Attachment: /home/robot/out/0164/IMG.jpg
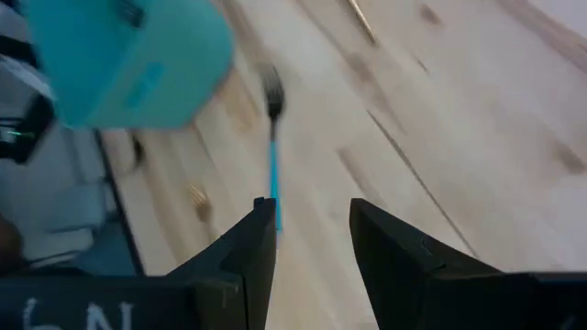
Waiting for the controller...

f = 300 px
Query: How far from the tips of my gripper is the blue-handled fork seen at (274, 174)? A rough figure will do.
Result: Roughly 198 mm
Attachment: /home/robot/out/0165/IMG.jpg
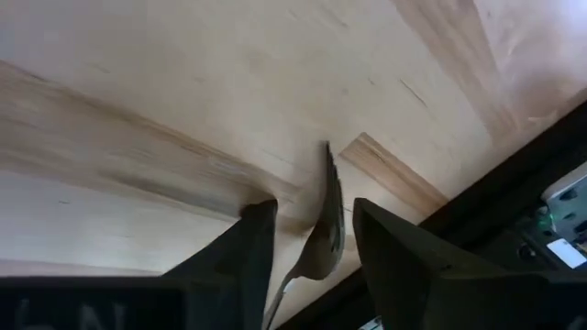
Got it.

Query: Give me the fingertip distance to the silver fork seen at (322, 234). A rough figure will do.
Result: Roughly 8 mm
